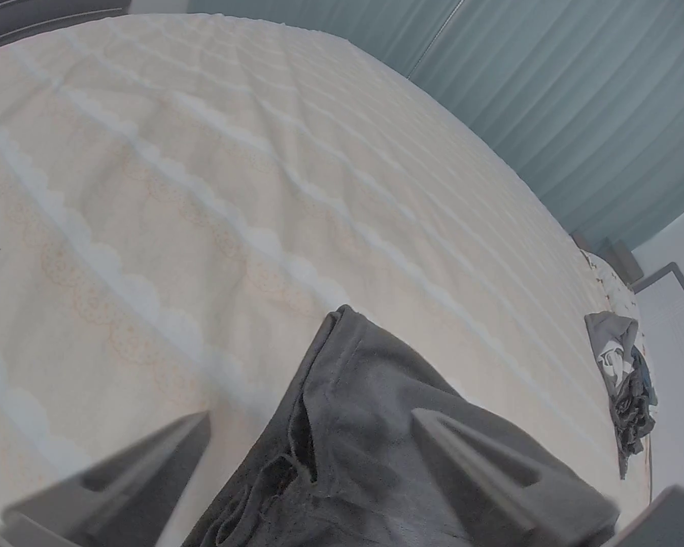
1. how about pixel column 480, row 84, is it farther than 60 cm from the camera
Return a boolean.
true
2. How far into the scene is pixel column 456, row 255, counting from the camera?
28.6 cm
3. Which is closer: pixel column 438, row 365, pixel column 160, row 296?
pixel column 160, row 296
4. What's farther from the viewpoint: pixel column 513, row 208 or pixel column 358, row 266?
pixel column 513, row 208
5. how far away is pixel column 112, row 270 from the camera in this shot
10.3 cm
